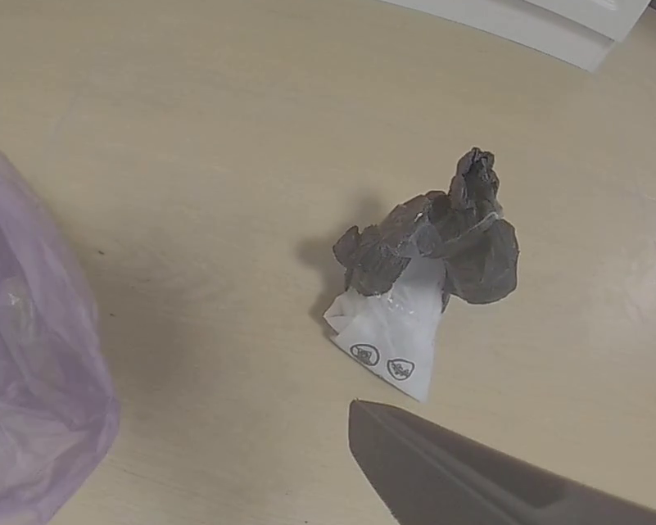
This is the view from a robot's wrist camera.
Question: the depth at pixel (196, 147)? Answer in a sentence.
Answer: Measured from the camera, pixel (196, 147) is 428mm away.

Question: Distance of pixel (170, 176) from the lens? Answer in a sentence.
Answer: Looking through the camera, pixel (170, 176) is about 403mm away.

Question: Please verify whether the lens is less than 830mm from pixel (421, 373).
Answer: Yes

Question: Compute the depth of pixel (337, 225) in camera coordinates. Answer in a sentence.
Answer: The distance from the camera to pixel (337, 225) is 439mm.

Question: Tell me: pixel (171, 407) or pixel (496, 256), which is nearer the camera? Answer in a sentence.
Answer: Of pixel (171, 407) and pixel (496, 256), the lower depth value goes to pixel (496, 256).

